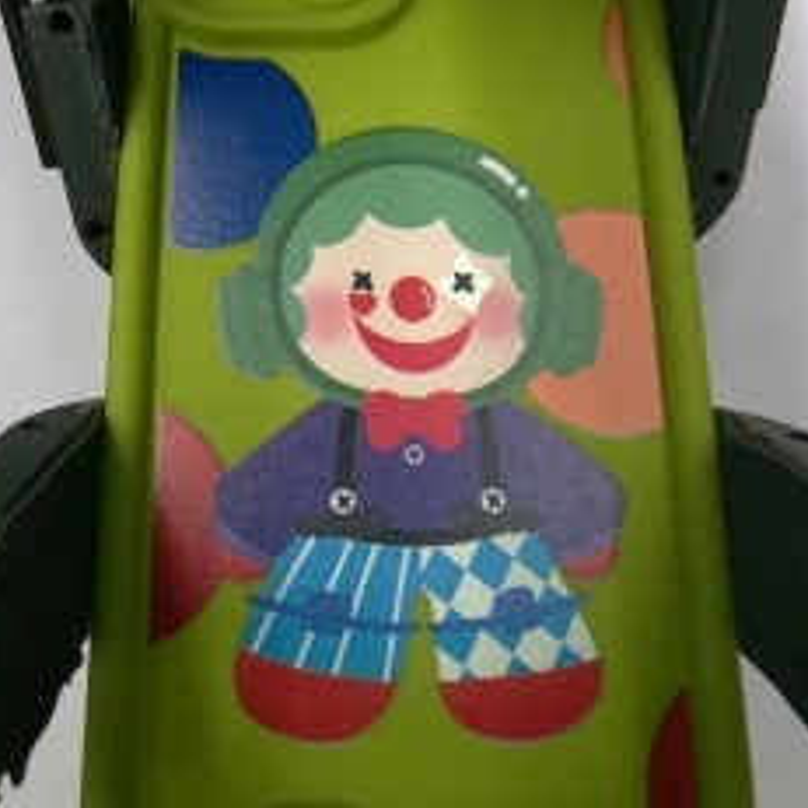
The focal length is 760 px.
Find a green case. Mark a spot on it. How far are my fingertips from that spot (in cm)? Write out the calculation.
Where the fingertips would meet: at (388, 432), depth ≈ 11.2 cm
Green case: at (414, 589), depth ≈ 7.9 cm
Forward = object depth − fingertip depth = 7.9 − 11.2 = -3.3 cm
Right of the fingertips ≈ 0.0 cm
Down from the fingertips ≈ 1.4 cm
Distance = √(forward² + right² + down²) = √((-3.3)² + 0.0² + 1.4²) = 3.6 cm
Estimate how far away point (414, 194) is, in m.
0.088
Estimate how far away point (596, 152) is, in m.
0.089
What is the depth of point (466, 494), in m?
0.081
